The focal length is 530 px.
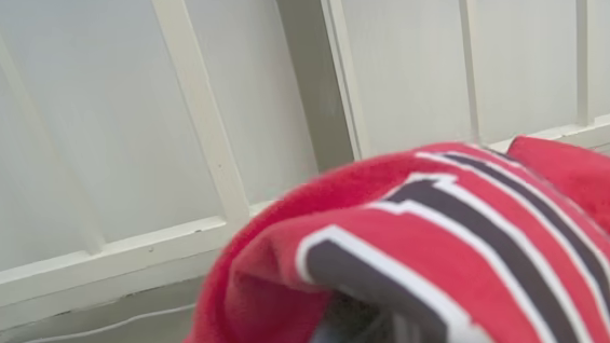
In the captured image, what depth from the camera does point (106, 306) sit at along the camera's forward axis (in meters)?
1.021

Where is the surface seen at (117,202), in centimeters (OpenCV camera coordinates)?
(-33.7, 5.8, 103.3)

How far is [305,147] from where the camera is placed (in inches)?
40.70

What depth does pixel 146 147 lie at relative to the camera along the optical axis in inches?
39.45

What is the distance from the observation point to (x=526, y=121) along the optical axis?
36.49 inches

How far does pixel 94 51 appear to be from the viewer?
3.076 feet

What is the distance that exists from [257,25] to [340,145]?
25.2 cm

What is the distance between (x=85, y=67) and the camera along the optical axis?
0.946 m

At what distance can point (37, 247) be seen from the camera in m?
1.043

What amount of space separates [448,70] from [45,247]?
80.9 cm

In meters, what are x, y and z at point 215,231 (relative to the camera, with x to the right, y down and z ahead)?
(-0.125, 0.088, 0.798)

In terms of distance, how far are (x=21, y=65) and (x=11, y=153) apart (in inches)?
12.89

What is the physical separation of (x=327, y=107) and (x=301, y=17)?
157 mm

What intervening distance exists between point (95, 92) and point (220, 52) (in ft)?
0.719

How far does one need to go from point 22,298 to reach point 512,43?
2.814ft

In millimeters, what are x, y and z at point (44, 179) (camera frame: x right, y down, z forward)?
(-443, 16, 993)

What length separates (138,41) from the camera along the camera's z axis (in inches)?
37.00

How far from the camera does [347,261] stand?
0.249 ft
